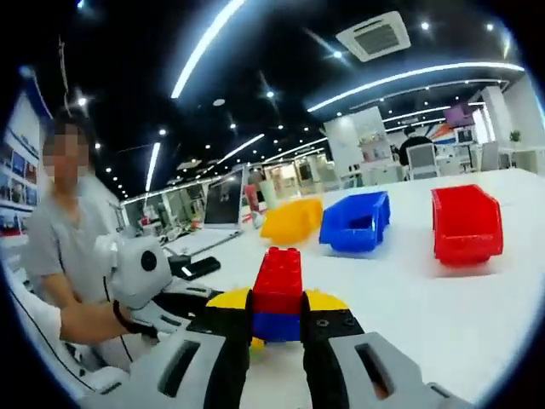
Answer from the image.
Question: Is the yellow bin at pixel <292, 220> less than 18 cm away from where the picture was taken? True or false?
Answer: False

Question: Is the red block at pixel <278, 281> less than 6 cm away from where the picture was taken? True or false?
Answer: False

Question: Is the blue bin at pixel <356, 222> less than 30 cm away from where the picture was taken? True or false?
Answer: False

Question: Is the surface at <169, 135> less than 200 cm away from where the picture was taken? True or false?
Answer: False

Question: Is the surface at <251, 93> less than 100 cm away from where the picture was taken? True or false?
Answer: False

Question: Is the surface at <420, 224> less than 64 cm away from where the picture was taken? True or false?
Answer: True

